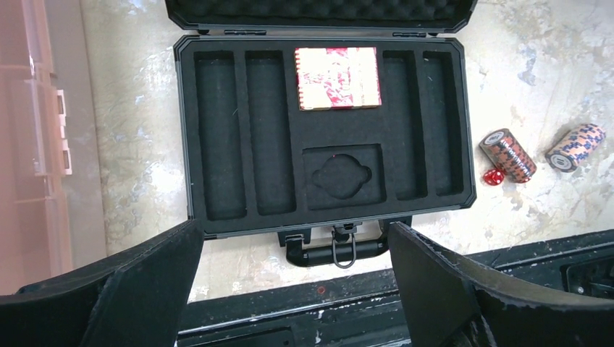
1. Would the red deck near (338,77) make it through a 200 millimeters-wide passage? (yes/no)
Yes
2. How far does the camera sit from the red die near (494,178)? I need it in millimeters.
433 millimeters
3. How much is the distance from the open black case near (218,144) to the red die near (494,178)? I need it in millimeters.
371 millimeters
